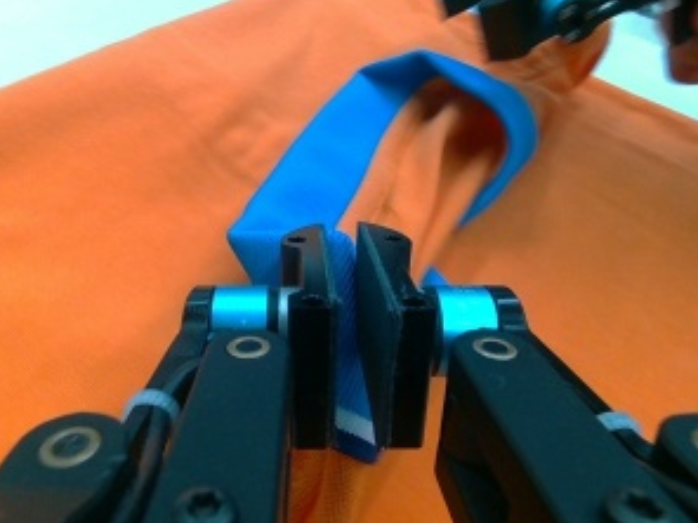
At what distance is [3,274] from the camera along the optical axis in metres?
0.15

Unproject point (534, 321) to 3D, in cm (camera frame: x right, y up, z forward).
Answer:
(6.7, -2.2, 19.4)

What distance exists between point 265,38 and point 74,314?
0.19 m

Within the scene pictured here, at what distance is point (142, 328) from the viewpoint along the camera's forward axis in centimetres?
15.0

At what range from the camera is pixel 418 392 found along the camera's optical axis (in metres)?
0.09

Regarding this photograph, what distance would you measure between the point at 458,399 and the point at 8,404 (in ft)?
0.39

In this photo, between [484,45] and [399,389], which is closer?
[399,389]

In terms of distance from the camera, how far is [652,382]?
19.0 cm

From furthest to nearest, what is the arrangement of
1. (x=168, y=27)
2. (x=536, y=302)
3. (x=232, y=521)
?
(x=168, y=27)
(x=536, y=302)
(x=232, y=521)

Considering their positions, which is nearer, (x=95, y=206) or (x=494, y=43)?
(x=95, y=206)

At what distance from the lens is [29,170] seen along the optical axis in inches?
6.92

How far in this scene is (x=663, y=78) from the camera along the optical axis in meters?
0.38

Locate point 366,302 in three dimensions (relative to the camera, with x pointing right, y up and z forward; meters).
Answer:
(0.003, -0.008, 0.101)

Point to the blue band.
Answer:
(350, 159)

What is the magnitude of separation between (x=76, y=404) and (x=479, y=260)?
152 mm

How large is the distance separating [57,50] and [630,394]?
11.18 inches

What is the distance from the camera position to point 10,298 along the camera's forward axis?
0.14 metres

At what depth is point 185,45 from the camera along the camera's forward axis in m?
0.25
